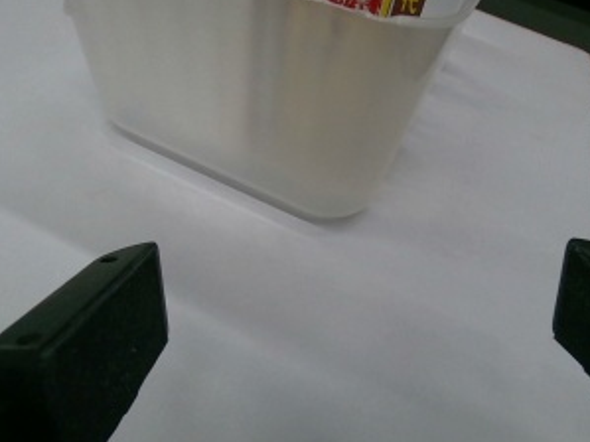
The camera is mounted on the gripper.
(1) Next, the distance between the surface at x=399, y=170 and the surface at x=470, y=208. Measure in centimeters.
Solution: Just about 4.0 cm.
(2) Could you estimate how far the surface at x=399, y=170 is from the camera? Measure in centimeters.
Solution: Close to 21.8 cm.
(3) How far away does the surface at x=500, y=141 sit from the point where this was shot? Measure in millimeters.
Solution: The depth is 254 mm.
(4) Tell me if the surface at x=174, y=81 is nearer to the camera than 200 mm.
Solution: Yes.
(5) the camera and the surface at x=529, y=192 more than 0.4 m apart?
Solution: No.
